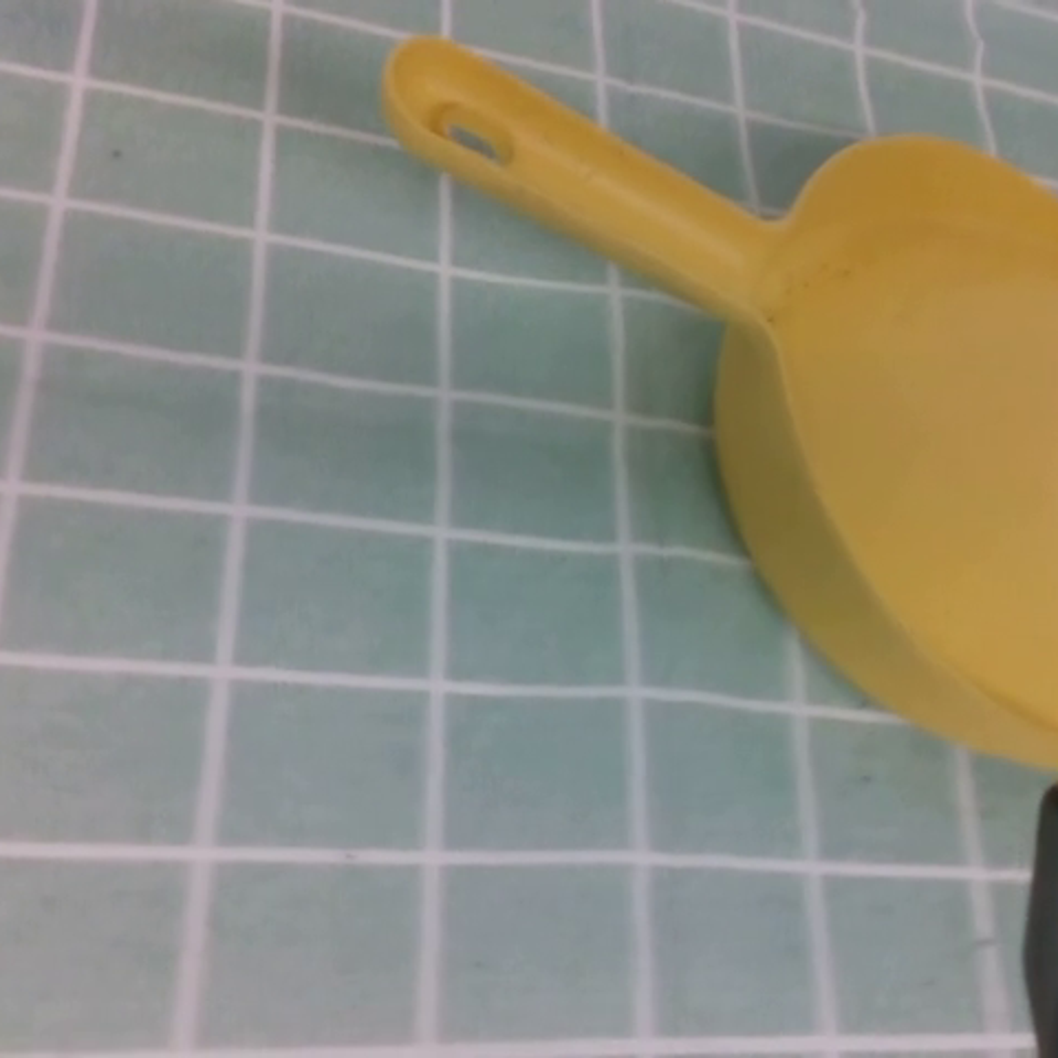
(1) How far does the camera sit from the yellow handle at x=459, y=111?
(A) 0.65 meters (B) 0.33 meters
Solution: B
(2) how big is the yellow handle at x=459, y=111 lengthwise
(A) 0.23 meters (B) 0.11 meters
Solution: B
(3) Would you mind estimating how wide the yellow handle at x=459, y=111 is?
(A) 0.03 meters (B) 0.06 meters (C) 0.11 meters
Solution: A
